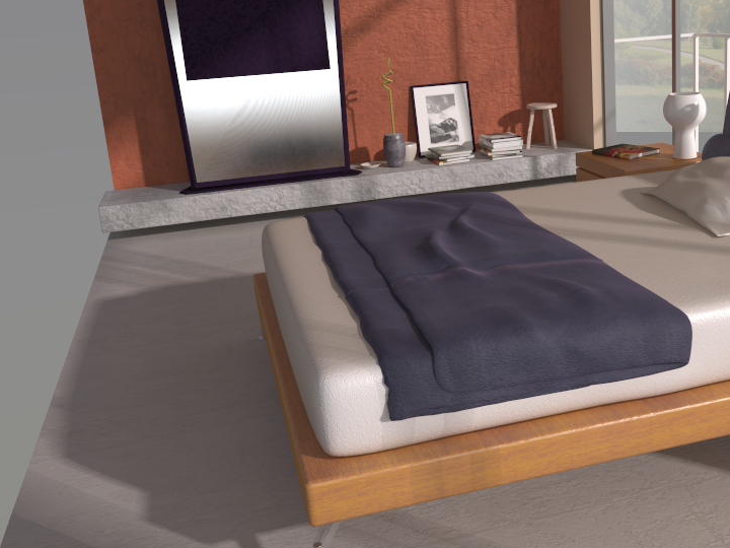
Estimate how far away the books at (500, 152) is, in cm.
684.5
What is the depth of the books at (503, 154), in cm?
687.4
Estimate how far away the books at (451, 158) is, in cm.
678.9
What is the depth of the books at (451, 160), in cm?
678.3
